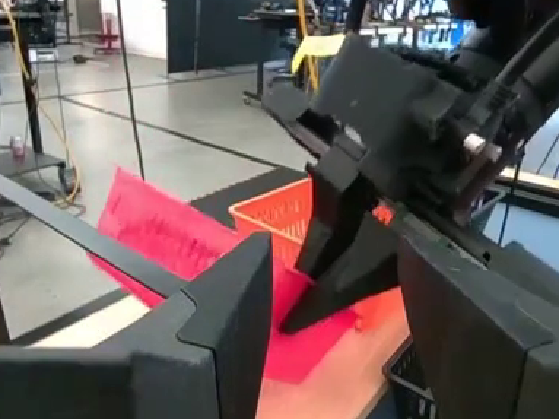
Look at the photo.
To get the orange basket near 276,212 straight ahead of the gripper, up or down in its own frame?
For pointing at the orange basket near 276,212, the required vertical shift in the gripper's frame is down.
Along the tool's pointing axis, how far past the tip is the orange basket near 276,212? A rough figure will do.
Measured along the approach axis, the fingertips are short of the orange basket near 276,212 by 12 inches.
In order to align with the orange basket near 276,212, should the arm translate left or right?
For alignment with the orange basket near 276,212, the direction of travel is left.
